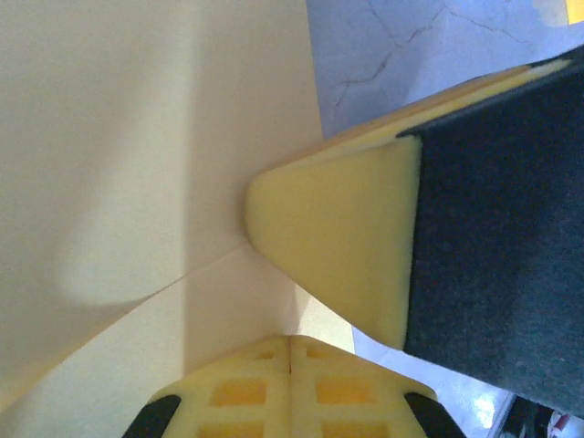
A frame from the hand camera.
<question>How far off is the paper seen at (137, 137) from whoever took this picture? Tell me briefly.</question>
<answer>The depth of the paper seen at (137, 137) is 6.3 cm.</answer>
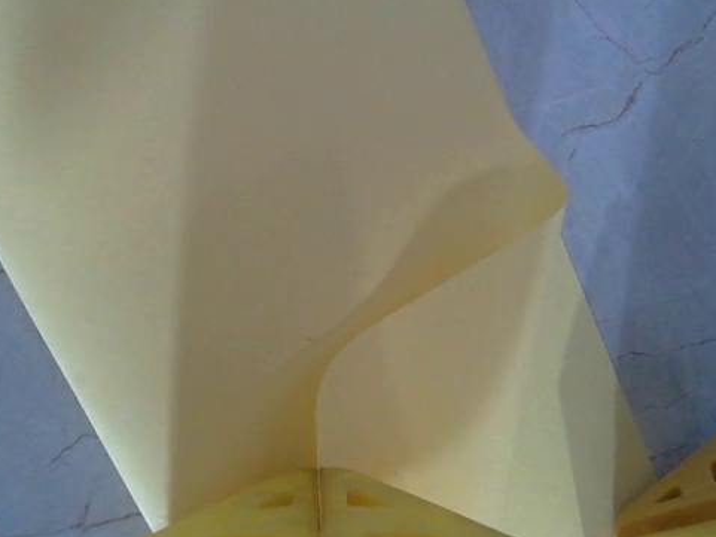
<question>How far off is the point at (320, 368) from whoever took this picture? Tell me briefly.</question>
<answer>The depth of the point at (320, 368) is 9.6 cm.</answer>
